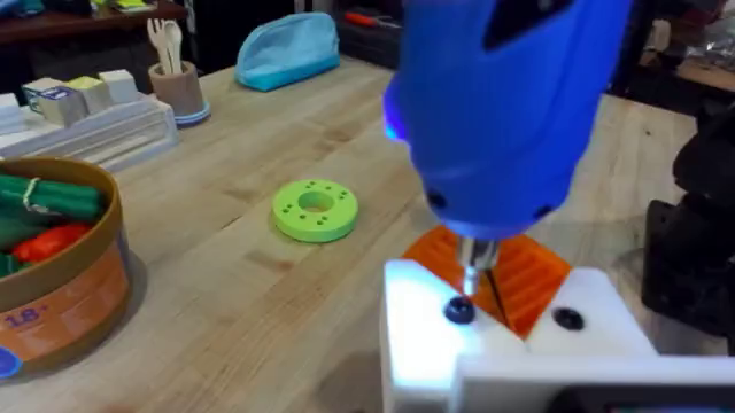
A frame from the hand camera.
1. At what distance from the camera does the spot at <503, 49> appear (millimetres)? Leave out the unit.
75
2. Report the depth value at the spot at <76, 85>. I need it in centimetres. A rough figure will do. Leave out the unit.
46
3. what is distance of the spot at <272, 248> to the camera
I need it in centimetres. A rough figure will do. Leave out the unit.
40
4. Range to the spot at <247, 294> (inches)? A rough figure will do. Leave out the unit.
14
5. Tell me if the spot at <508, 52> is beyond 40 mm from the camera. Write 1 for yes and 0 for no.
1
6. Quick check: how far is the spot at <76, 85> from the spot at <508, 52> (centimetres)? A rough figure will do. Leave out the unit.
53
